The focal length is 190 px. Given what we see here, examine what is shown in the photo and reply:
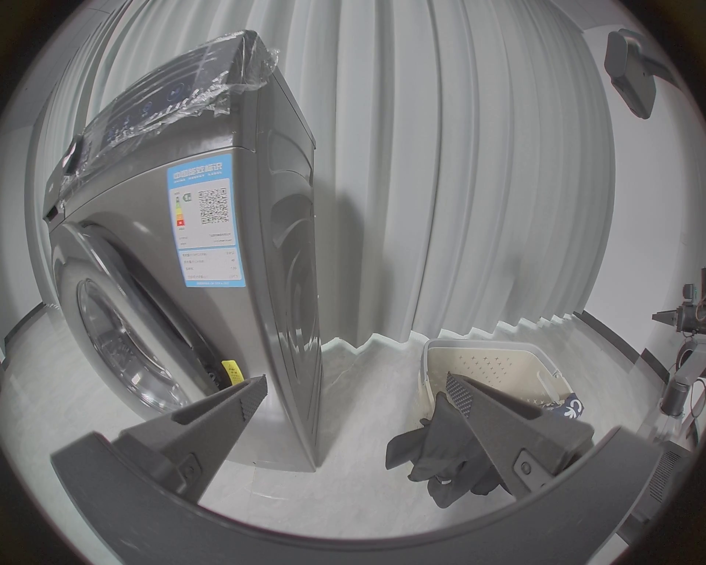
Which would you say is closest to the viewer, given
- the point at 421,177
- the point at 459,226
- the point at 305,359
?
the point at 305,359

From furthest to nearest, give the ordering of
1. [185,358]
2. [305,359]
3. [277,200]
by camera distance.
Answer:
[305,359] > [277,200] > [185,358]

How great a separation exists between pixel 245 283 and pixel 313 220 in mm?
365

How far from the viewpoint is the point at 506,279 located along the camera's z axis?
2.767ft

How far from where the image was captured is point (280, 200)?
20.8 cm

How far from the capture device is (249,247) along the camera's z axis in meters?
0.146

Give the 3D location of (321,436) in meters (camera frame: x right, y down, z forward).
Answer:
(-0.101, 0.503, 0.515)

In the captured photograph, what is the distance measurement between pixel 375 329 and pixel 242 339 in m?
0.850

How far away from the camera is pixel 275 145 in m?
0.172

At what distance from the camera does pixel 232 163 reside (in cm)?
11.4

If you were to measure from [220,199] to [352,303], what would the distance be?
28.29 inches

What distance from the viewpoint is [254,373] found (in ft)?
0.654

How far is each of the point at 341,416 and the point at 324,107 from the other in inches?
42.81

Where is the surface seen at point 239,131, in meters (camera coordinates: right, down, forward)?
(-0.085, -0.113, 0.107)

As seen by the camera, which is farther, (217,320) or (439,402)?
(439,402)

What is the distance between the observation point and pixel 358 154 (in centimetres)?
58.6

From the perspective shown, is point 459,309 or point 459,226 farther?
point 459,309

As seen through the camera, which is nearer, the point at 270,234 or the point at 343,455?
the point at 270,234

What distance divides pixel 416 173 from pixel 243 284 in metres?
0.710

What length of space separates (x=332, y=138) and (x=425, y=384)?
0.804 meters

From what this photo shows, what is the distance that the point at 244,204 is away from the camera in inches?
5.19

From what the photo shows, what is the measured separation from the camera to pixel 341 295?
0.836m

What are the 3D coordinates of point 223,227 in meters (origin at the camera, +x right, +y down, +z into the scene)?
(-0.103, -0.043, 0.131)
